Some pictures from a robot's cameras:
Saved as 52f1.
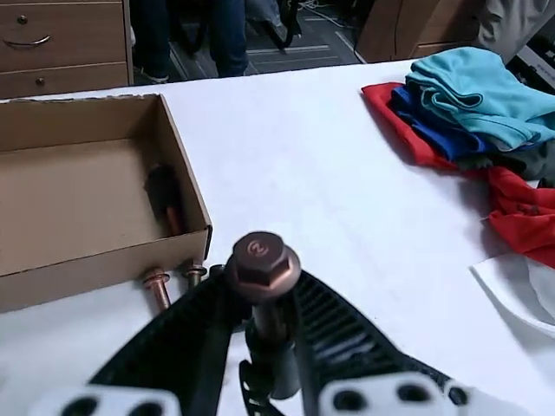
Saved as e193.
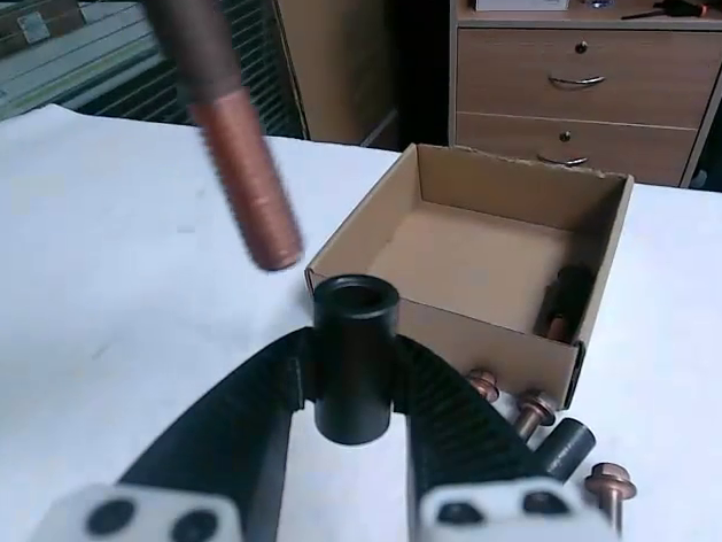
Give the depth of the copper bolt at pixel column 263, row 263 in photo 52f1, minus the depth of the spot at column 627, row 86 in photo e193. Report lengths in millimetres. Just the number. -906
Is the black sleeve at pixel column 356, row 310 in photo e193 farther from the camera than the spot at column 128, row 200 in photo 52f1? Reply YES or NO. NO
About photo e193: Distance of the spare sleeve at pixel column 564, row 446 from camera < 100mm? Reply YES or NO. NO
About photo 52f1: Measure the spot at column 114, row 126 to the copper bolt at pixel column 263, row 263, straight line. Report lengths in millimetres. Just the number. 303
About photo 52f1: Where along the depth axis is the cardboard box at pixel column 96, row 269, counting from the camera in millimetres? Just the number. 267
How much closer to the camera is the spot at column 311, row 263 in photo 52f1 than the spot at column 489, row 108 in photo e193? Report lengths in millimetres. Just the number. 813
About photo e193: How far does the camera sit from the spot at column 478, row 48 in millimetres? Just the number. 1083
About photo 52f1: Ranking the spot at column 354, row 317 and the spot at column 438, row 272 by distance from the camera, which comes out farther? spot at column 438, row 272
